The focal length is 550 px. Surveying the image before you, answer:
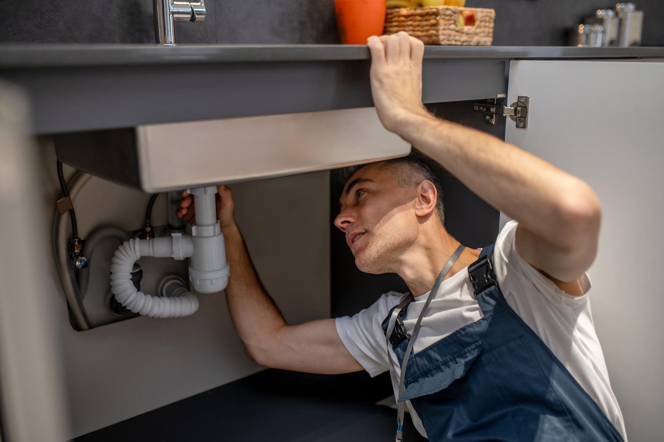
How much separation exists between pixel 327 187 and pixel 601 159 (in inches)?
33.6

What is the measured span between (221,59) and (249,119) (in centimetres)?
9

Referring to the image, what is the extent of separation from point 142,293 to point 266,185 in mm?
473

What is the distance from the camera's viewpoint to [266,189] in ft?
5.14

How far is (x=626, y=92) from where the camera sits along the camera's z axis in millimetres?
946

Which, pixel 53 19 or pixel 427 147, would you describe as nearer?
pixel 427 147

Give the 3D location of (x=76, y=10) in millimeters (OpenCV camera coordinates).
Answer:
(-516, -426, 1103)

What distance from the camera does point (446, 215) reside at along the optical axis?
53.1 inches

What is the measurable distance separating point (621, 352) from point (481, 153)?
0.56m

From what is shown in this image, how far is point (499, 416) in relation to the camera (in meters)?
1.02

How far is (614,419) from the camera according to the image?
3.22 feet

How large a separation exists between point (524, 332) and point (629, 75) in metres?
0.48

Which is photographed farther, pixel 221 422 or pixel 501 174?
pixel 221 422

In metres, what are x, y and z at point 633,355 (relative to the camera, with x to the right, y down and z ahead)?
(0.57, 0.25, 1.03)

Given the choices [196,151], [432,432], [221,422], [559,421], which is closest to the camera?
[196,151]

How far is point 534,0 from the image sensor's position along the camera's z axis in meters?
1.81

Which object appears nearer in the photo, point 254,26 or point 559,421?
point 559,421

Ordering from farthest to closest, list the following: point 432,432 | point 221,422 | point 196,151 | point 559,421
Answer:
point 221,422
point 432,432
point 559,421
point 196,151

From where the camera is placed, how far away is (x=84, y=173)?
1160mm

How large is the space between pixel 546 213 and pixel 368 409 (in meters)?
0.87

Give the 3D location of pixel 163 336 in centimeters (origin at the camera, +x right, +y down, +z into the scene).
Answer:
(-45, 31, 146)

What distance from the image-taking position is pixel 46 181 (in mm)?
1166

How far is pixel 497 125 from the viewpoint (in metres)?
1.13
